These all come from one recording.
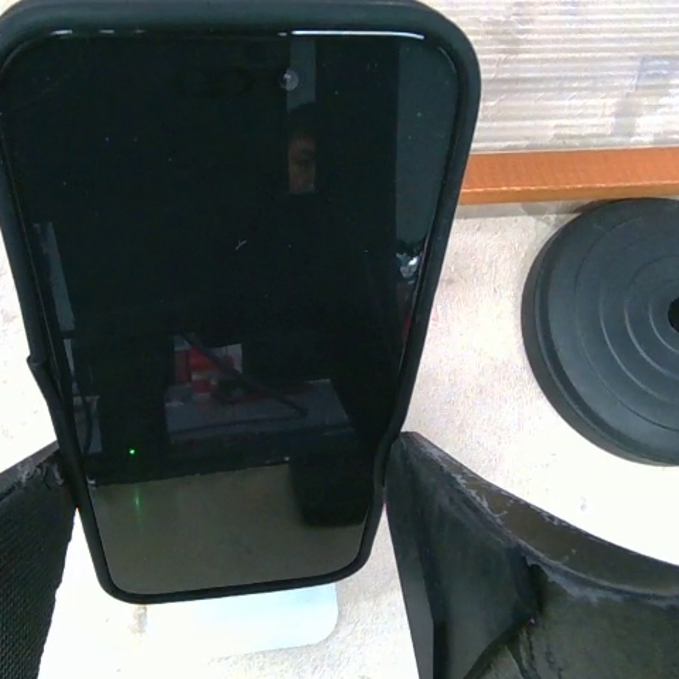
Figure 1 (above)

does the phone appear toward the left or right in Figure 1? Left.
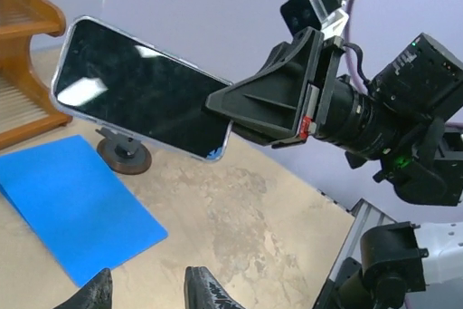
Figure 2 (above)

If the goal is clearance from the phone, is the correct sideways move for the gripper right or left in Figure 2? Right.
